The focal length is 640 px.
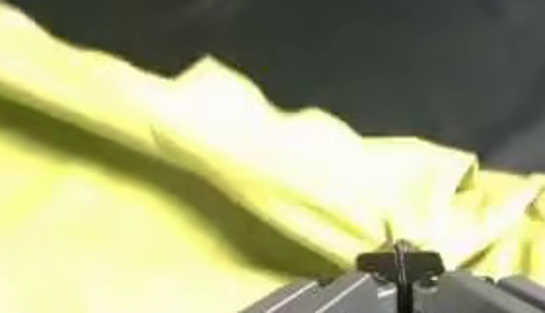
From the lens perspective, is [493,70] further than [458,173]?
Yes

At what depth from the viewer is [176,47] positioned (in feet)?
1.284

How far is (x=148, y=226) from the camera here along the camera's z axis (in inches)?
12.02

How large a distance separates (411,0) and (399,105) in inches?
3.80

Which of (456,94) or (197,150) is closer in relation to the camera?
(197,150)

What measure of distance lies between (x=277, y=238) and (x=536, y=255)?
0.376 ft

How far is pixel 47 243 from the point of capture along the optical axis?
0.305 m

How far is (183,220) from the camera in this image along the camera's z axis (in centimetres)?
30.4

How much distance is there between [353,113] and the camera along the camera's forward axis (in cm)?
34.2

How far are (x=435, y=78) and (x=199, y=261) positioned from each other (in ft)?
0.535

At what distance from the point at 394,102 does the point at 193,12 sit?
0.486 ft

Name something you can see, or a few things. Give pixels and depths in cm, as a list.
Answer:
- fabric (32, 168): 33.3 cm

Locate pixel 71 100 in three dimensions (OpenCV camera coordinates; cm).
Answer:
(-8.7, -2.5, 29.6)

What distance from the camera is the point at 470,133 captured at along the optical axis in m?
0.325

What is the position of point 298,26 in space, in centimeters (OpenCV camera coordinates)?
(1.7, -8.1, 39.4)

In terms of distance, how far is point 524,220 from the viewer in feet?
0.899

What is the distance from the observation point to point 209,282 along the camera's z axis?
0.294m

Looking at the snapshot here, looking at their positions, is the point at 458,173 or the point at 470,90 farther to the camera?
the point at 470,90
